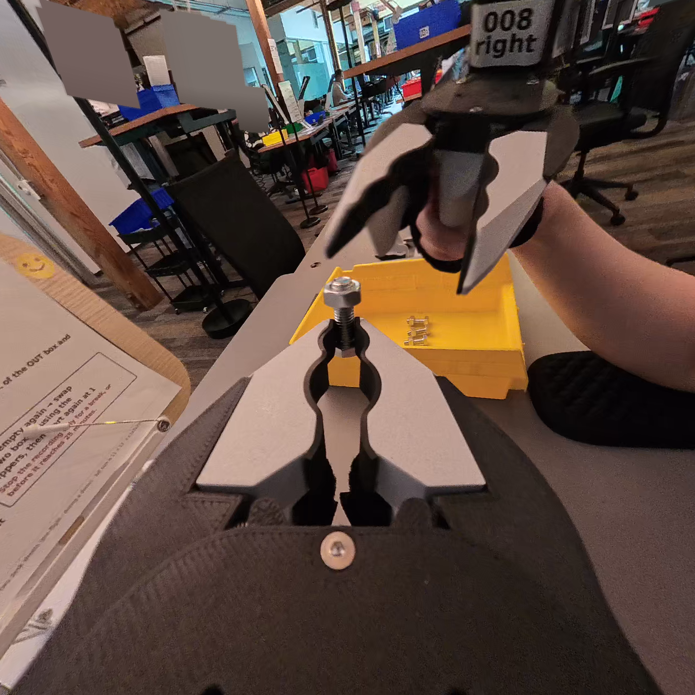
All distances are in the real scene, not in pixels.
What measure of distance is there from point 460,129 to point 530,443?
31.4 cm

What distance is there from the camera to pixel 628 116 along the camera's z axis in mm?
1513

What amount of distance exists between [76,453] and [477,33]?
1.347 feet

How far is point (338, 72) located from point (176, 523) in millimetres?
6763

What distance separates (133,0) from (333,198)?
16.165 feet

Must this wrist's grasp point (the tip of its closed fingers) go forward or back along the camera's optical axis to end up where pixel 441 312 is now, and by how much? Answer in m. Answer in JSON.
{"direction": "forward", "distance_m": 0.373}

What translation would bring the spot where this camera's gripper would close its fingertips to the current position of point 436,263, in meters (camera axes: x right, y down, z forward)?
(0.073, -0.055, 0.086)

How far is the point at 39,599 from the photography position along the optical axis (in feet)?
0.656

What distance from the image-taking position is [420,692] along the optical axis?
37 mm

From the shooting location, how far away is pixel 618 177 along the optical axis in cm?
222.9

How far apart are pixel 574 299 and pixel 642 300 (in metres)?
0.048

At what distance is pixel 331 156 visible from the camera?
4.751 metres

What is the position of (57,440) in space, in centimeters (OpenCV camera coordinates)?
(-23.8, 7.7, 24.0)

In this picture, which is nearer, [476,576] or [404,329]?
[476,576]

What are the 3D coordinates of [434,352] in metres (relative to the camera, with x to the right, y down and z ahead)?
(0.100, 0.006, 0.335)

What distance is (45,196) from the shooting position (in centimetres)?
207.5

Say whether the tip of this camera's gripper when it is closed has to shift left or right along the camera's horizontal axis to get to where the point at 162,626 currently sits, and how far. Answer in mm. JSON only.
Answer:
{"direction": "left", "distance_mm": 26}

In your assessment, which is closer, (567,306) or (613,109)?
(567,306)

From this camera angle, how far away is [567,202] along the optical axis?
245mm

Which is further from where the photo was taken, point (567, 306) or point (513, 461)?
point (567, 306)

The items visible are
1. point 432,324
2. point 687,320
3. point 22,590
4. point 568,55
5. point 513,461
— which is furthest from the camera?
point 568,55

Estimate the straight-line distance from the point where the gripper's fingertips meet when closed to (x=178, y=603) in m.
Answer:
0.123

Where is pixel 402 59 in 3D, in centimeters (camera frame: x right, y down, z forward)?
(25.5, -133.9, 135.8)

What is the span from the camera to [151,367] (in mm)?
314

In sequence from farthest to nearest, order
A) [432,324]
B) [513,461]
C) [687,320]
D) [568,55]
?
[568,55] > [432,324] > [687,320] > [513,461]

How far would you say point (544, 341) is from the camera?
0.425 meters

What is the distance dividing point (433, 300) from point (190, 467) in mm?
500
